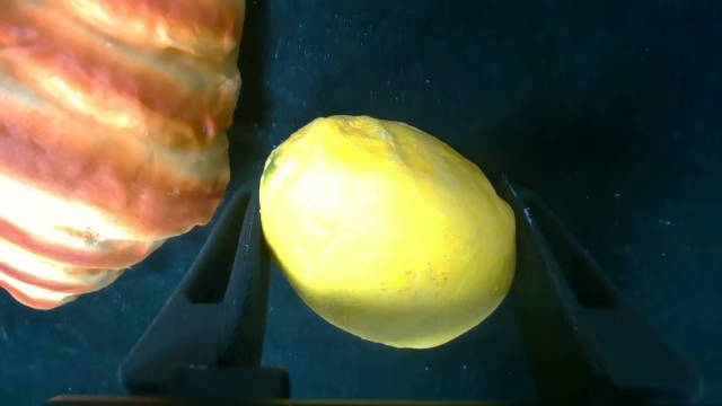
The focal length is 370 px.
depth of the surface at x=688, y=276
A rough figure will do. Say it as you would aloud. one hundred fifty-one millimetres
depth of the lemon near x=388, y=244
A rough figure will do. Say it as you would aloud. eighty-six millimetres
depth of the surface at x=547, y=362
A rough figure will do. Say it as you would aloud. eighty-six millimetres
depth of the surface at x=138, y=65
A rough figure will do. Say it as you would aloud. eighty-nine millimetres
depth of the surface at x=574, y=99
A rough figure will do. Say it as you would aloud. one hundred twenty-one millimetres
